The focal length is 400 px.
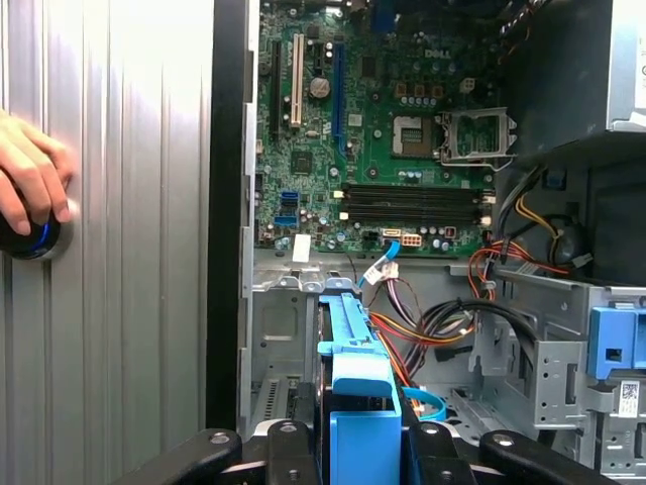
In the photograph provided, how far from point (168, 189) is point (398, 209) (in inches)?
9.25

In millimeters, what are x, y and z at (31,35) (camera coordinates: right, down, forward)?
(-290, -211, 393)

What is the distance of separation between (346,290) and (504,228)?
23.2 cm

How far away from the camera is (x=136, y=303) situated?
1.357 ft

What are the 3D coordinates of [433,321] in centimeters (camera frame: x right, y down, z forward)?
(10.2, 6.8, 37.0)

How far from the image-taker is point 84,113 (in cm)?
39.9

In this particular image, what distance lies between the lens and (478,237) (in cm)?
40.7

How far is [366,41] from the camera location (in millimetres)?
393

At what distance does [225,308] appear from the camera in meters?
0.24

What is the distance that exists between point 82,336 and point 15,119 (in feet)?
0.73

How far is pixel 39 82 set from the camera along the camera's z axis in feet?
1.30

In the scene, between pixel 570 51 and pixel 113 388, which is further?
pixel 113 388

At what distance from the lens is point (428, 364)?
42.5 centimetres

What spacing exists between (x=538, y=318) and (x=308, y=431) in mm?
280

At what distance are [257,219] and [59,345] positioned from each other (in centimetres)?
24.6

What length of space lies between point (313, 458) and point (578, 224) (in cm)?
42.8

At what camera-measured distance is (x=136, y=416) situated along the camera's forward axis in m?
0.42

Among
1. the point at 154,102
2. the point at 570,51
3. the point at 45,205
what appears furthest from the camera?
the point at 154,102

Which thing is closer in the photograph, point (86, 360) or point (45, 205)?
point (45, 205)

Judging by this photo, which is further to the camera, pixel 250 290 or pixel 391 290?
pixel 391 290

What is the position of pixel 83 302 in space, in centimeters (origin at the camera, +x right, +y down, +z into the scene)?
(-25.0, 5.7, 41.2)

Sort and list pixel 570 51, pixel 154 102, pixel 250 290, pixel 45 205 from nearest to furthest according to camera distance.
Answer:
pixel 250 290
pixel 570 51
pixel 45 205
pixel 154 102

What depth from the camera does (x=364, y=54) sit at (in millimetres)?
393
